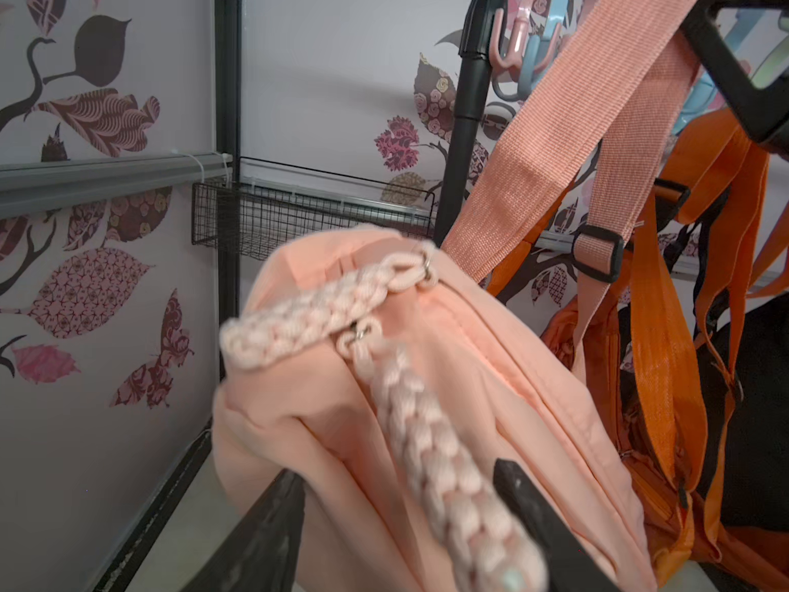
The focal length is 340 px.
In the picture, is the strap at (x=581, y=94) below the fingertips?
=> No.
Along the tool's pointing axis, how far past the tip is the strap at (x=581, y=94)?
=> Around 14.1cm to go.
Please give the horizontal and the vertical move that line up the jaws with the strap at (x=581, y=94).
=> 9.8cm to the right and 9.4cm up should do it.
